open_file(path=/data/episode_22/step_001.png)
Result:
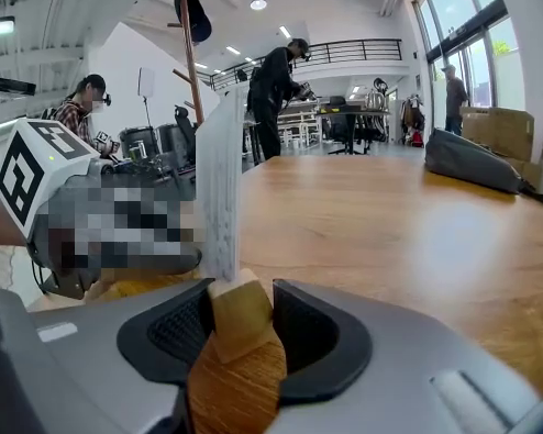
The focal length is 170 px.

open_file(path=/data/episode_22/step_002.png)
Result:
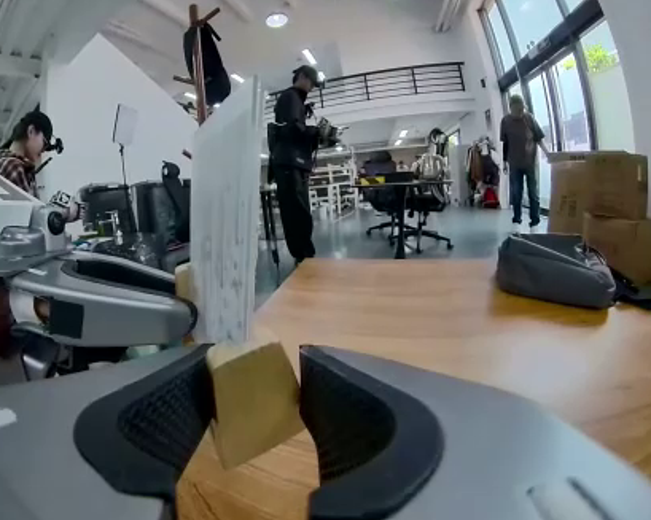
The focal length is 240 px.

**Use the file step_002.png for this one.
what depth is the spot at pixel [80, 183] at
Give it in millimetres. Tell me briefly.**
1559 millimetres or so.

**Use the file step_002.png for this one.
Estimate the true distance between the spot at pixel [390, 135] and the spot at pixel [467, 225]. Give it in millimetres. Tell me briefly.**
Around 3459 millimetres, point to point.

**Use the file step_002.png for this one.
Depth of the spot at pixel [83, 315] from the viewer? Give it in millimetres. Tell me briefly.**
Close to 84 millimetres.

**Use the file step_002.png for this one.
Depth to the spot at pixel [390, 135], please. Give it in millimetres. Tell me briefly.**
Around 5853 millimetres.

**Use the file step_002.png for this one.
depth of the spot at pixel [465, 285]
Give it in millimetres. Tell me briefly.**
Estimated at 666 millimetres.

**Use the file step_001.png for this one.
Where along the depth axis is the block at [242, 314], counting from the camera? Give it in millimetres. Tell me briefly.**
Around 99 millimetres.

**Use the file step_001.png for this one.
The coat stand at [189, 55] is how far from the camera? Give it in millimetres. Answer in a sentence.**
It's roughly 421 millimetres from the lens.

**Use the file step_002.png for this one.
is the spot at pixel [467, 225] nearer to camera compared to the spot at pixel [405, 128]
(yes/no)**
yes

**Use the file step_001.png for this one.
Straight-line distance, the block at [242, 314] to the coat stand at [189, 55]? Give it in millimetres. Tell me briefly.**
Best guess: 820 millimetres.

